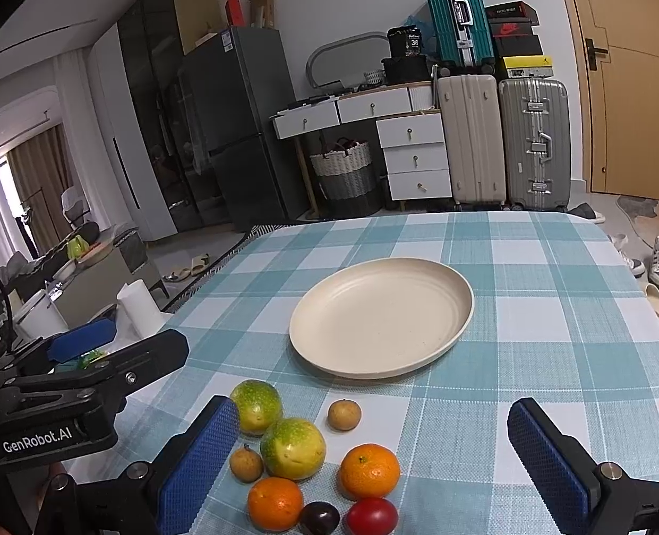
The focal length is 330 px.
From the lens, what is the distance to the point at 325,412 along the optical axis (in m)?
0.26

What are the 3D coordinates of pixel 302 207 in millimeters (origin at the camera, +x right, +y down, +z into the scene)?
(-188, -418, 2235)

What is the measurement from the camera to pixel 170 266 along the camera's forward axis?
229.6 cm

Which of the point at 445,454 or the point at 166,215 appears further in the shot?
the point at 166,215

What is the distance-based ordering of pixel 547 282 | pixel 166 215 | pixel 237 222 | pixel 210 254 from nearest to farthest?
pixel 547 282 < pixel 210 254 < pixel 237 222 < pixel 166 215

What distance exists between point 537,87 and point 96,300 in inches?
81.29

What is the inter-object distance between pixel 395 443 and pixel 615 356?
0.726 ft

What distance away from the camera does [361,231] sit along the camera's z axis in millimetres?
594

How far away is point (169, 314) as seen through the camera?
69.8 centimetres

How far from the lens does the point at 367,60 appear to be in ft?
5.84

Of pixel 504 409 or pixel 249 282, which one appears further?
pixel 249 282

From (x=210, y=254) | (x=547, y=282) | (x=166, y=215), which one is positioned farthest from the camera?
(x=166, y=215)

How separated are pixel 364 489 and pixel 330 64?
2292 mm

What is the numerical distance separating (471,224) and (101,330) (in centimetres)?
53.0

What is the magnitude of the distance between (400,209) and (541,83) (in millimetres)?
1092

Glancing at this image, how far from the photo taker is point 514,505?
5.61 inches

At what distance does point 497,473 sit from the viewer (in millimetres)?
167

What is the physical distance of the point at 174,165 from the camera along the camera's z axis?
246.3 centimetres

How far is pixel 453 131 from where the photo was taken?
1458 mm

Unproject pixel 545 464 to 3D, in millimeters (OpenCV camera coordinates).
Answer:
(59, 54, 64)

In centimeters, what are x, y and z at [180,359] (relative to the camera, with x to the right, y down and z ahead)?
(-7.2, 4.0, 13.9)

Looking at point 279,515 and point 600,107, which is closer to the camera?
point 279,515

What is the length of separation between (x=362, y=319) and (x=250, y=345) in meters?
0.14
